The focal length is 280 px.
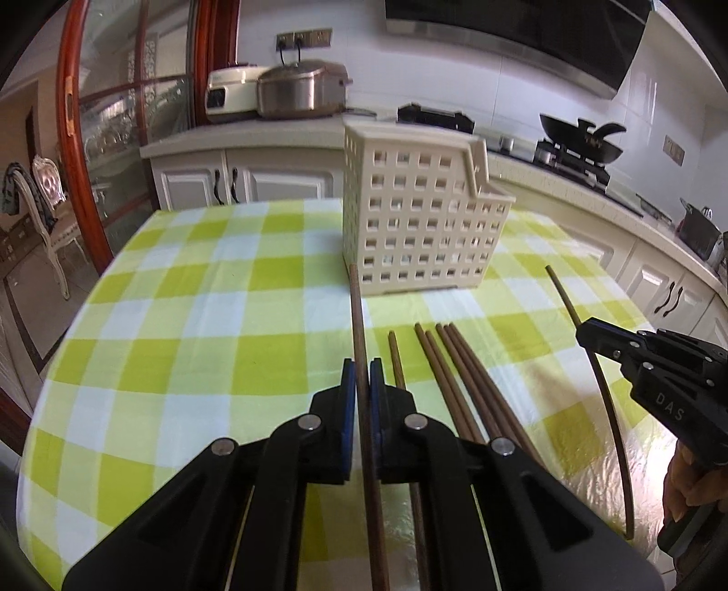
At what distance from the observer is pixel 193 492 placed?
45 mm

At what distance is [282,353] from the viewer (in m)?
0.209

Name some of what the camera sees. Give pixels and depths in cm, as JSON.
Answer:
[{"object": "cream slotted basket", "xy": [418, 218], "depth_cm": 21.6}, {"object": "table", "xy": [150, 346], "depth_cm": 19.6}]

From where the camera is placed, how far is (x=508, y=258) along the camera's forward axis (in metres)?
0.347

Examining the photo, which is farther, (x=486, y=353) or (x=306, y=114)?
(x=306, y=114)

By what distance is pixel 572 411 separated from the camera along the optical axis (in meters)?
0.175

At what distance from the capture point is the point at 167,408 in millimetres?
158

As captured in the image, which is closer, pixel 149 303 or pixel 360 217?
pixel 360 217

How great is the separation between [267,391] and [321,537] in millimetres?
107

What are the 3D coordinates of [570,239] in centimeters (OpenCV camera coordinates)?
(41.7, -11.9, 44.2)

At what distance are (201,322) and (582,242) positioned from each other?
758 millimetres

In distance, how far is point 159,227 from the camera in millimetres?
356

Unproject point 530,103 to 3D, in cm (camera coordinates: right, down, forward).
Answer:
(64.8, -75.9, 74.3)

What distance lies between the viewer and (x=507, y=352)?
0.224 metres

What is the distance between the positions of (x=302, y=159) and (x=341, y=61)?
0.676 meters

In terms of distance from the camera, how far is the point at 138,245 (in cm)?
31.8

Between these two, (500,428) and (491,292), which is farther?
(491,292)

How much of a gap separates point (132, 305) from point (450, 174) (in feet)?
1.096
